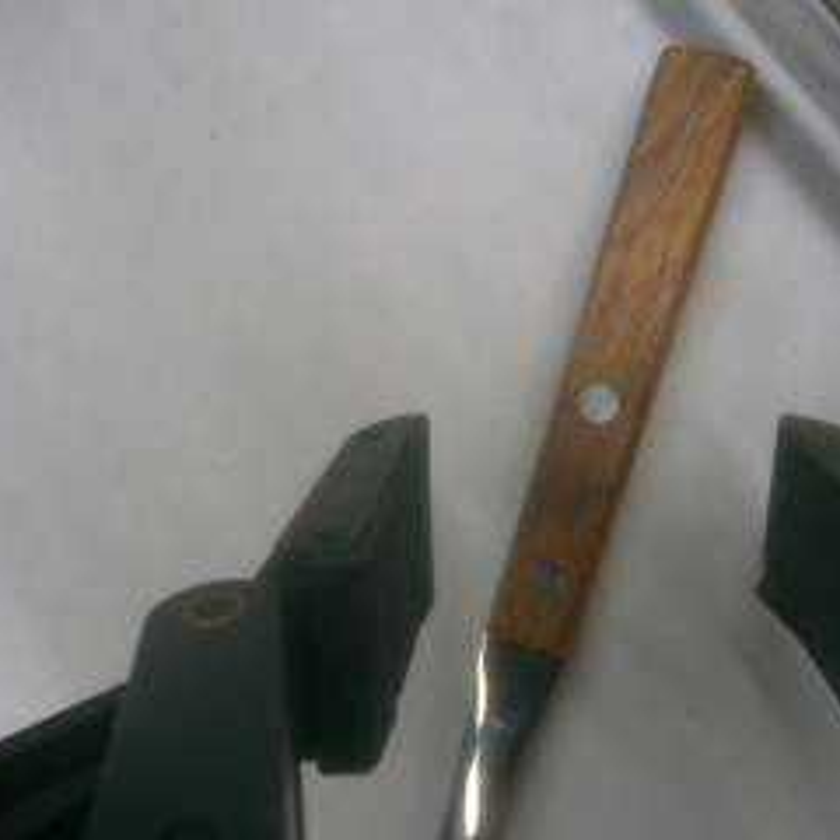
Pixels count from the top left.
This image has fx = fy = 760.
### Along whichever side is longest, how long is the wooden handle?
Options: 14.6 centimeters | 9.7 centimeters
9.7 centimeters

### The wooden handle — how wide is it in reality?
1.4 centimeters

